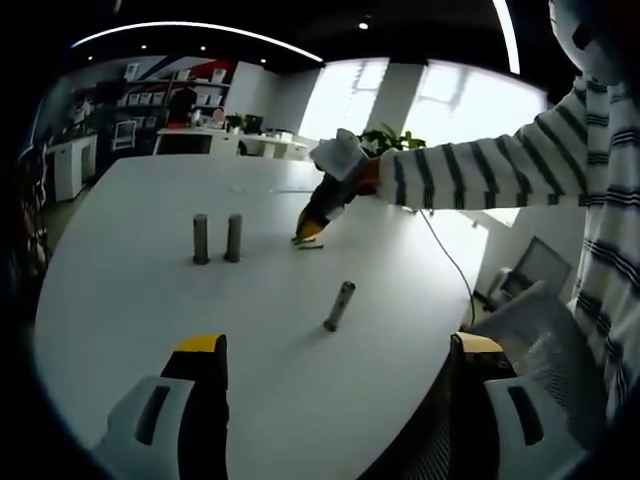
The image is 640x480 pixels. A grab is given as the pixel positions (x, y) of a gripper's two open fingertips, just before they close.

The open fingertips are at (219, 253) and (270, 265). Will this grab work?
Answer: No

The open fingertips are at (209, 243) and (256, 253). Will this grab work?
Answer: No

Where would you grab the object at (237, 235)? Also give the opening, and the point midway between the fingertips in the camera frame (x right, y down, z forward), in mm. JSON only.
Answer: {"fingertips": [[219, 236], [247, 238]], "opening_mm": 40, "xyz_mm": [-135, -9, 262]}

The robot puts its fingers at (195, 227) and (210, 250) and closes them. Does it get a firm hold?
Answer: Yes

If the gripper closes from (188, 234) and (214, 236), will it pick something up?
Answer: Yes

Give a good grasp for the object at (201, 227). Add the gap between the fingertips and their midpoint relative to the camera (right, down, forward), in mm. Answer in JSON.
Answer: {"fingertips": [[185, 239], [214, 238]], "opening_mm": 40, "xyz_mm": [-173, -7, 234]}

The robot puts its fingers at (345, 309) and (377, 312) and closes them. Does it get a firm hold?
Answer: No

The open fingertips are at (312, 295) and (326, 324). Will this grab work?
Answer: No

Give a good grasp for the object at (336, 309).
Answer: [[320, 295], [359, 318]]

